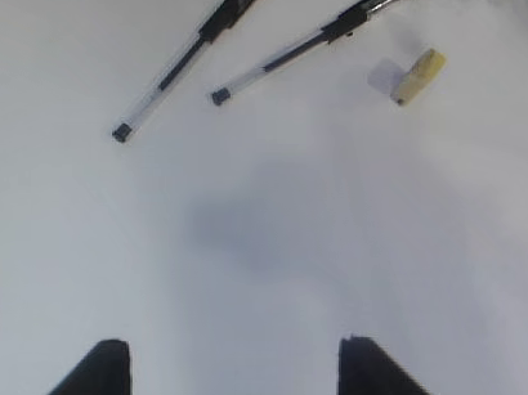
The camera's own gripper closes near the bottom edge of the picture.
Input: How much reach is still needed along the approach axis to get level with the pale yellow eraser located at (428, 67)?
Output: 27 cm.
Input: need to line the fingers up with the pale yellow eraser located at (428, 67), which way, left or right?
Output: Right.
